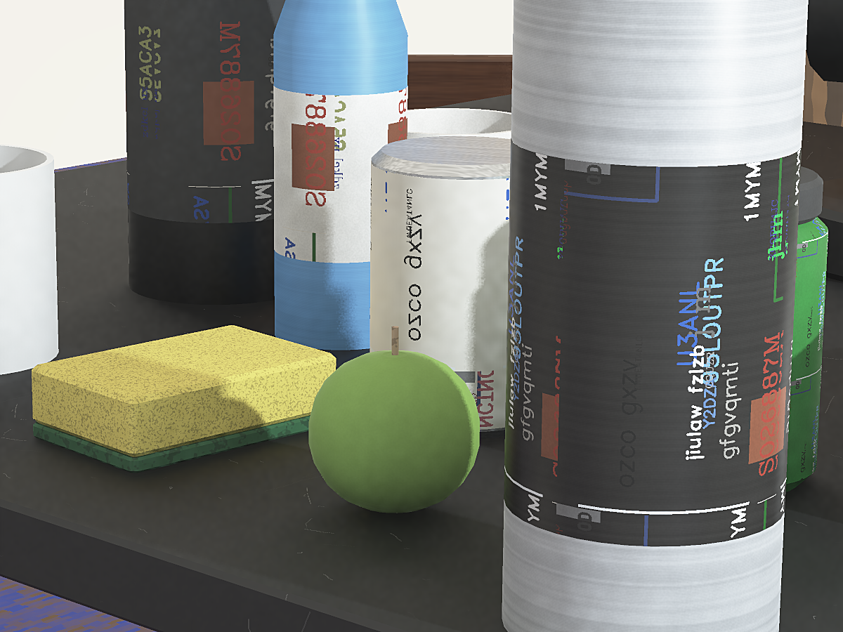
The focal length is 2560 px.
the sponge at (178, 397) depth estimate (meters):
0.968
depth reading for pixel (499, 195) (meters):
0.985
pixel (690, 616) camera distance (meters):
0.769
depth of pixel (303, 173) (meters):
1.129
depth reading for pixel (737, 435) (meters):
0.762
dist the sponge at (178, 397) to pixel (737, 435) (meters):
0.278
